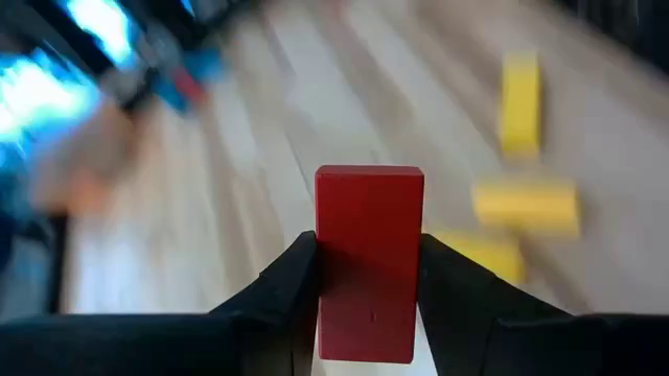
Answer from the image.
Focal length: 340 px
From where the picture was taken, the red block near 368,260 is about 9.5 centimeters away.
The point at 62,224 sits 59.8 centimeters from the camera.
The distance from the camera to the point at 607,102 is 24.0 centimeters.
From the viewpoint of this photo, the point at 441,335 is 8.0 centimeters away.
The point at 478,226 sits 25.5 centimeters from the camera.
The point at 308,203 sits 34.5 centimeters from the camera.
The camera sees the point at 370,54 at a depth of 37.7 centimeters.
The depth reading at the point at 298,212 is 34.8 centimeters.
